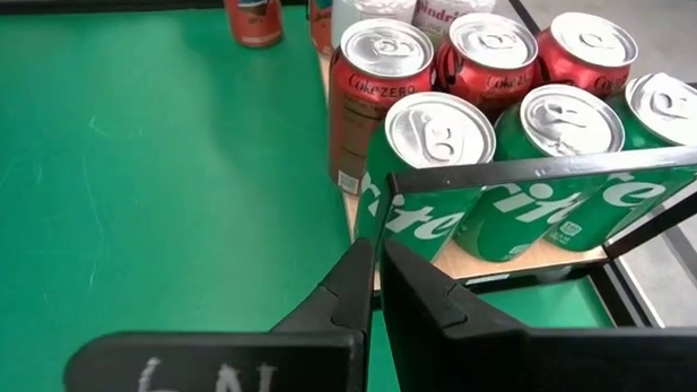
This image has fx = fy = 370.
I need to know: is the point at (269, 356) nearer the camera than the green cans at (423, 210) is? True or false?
true

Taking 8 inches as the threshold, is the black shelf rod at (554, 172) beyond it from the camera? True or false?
false

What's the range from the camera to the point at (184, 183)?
It's roughly 0.345 metres from the lens.

